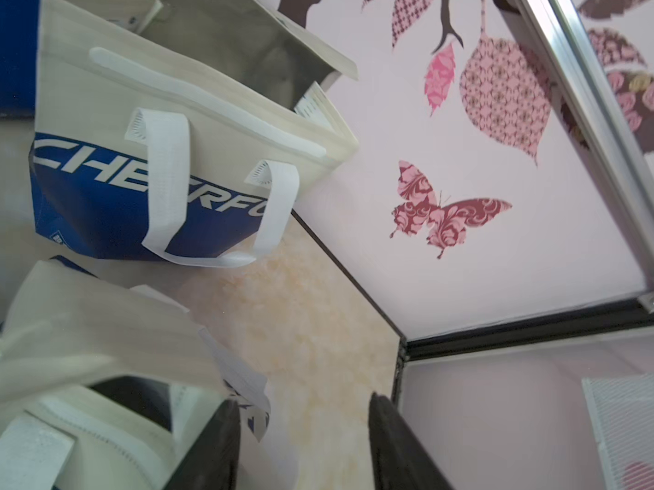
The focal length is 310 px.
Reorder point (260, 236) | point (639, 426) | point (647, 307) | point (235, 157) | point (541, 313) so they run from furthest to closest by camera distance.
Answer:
point (541, 313) → point (647, 307) → point (639, 426) → point (260, 236) → point (235, 157)

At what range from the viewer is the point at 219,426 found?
0.262 feet

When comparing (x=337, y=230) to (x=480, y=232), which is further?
(x=337, y=230)

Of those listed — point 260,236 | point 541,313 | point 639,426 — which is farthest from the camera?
point 541,313

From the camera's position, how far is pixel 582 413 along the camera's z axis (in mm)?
480

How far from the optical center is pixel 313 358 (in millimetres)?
492

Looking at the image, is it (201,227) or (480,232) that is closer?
(201,227)

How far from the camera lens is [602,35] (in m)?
0.351

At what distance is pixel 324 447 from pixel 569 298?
1.528 feet

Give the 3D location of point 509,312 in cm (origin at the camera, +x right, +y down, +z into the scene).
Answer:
(34.0, 11.8, 61.4)

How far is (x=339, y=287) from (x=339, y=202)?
0.495 feet

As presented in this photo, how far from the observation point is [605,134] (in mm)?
384

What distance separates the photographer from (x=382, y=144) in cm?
49.3

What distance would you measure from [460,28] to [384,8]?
0.094 m

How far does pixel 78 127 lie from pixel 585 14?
48.1 centimetres

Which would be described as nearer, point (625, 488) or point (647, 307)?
point (625, 488)

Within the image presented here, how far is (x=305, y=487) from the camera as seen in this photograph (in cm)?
40.7

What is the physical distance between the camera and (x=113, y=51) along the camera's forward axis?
14.6 cm

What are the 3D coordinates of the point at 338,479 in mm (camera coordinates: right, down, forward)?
(15, 310, 449)

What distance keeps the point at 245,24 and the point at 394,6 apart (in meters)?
0.268

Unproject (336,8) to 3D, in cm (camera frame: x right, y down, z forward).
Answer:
(1.1, -28.7, 40.1)

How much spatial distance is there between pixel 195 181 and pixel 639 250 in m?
0.604

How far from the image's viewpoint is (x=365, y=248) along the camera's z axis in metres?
0.626
